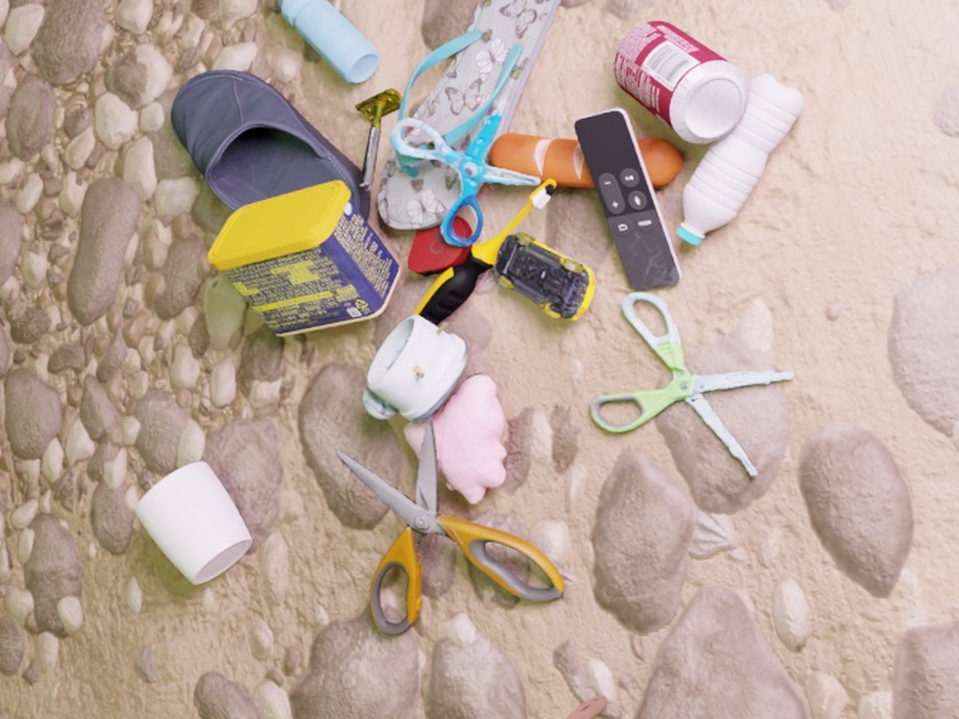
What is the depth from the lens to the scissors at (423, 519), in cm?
109.7
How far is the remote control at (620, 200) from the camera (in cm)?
101.2
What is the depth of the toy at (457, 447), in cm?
109.5
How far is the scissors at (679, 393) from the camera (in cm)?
100.9
